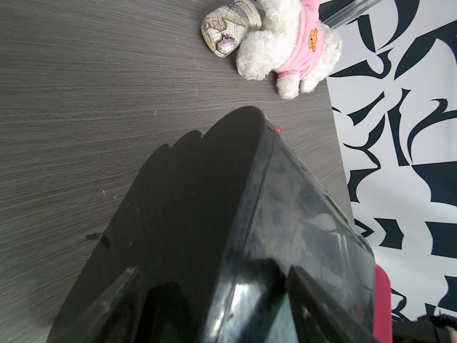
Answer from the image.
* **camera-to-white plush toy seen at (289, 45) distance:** 37 cm
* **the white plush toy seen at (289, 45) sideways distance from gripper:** 15 cm right
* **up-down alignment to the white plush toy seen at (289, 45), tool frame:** 11 cm up
